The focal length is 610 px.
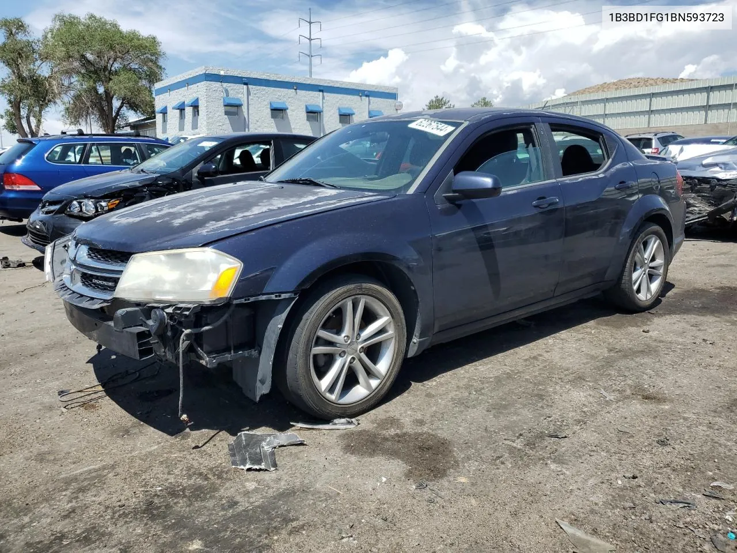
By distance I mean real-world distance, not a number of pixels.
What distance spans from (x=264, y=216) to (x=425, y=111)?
188cm

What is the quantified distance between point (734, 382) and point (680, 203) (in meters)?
2.23

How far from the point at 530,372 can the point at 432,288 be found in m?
1.00

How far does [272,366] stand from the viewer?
3057mm

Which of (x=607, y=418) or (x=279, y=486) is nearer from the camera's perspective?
(x=279, y=486)

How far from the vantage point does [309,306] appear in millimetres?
3049

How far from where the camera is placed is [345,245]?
3.14 meters

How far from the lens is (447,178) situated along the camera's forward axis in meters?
3.67

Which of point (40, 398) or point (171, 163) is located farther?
point (171, 163)

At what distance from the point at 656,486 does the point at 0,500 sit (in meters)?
2.85

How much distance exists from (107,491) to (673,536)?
7.68 feet

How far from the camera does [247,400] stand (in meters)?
3.59

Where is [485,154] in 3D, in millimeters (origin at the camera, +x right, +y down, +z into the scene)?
(769, -807, 3994)

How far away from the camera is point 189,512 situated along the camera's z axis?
2.50 m

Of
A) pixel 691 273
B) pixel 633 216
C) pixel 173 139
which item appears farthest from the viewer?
pixel 173 139

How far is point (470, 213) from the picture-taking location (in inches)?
146

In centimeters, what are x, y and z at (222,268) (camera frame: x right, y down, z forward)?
(-68, -4, 281)

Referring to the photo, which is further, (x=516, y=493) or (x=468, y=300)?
(x=468, y=300)

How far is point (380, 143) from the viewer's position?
4.16 meters

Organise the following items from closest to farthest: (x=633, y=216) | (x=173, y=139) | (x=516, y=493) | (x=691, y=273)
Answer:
(x=516, y=493) < (x=633, y=216) < (x=691, y=273) < (x=173, y=139)

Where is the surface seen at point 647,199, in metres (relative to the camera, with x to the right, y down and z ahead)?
(2.30, -0.63, 5.00)

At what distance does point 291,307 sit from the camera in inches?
117

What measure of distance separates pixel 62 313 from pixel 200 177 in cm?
239
